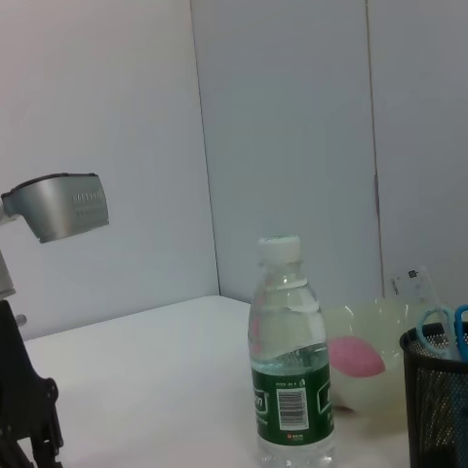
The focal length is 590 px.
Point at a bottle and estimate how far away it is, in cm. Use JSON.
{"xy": [290, 361], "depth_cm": 42.5}
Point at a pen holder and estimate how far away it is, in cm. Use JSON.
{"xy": [464, 400], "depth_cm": 37.3}
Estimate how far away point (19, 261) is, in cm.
85.4
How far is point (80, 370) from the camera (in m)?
0.713
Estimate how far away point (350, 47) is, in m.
0.682
